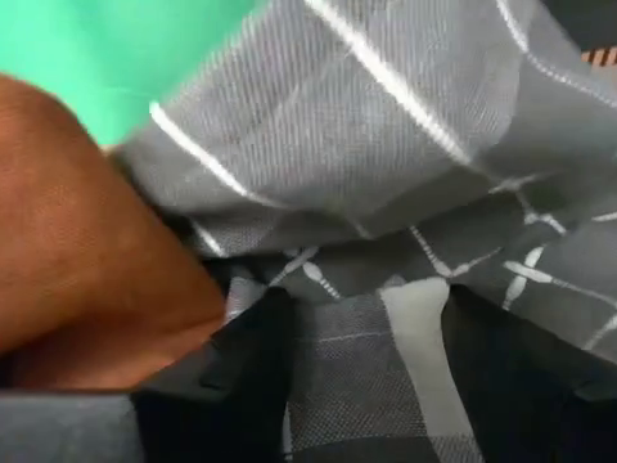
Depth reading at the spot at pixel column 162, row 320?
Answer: It's about 8.8 centimetres away.
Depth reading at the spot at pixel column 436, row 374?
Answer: It's about 9.6 centimetres away.
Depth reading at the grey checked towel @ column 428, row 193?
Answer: It's about 8.1 centimetres away.
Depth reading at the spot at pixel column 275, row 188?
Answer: It's about 7.6 centimetres away.
